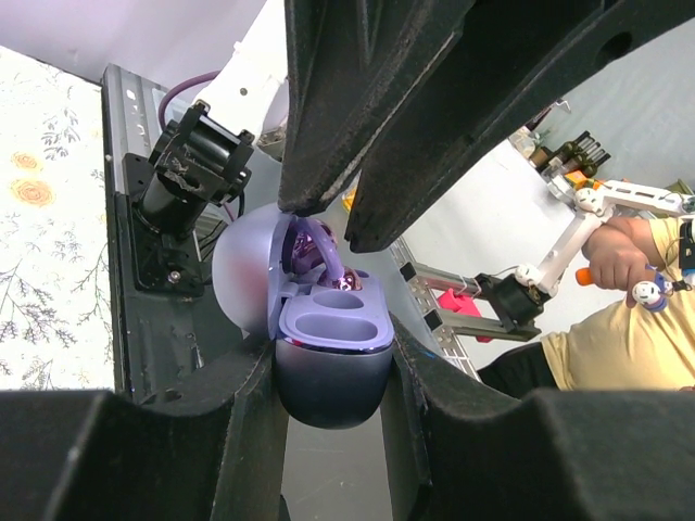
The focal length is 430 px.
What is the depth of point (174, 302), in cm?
42.3
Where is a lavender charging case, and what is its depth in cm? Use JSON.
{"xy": [317, 384], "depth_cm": 9.1}
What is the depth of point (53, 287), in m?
0.352
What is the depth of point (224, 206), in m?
0.571
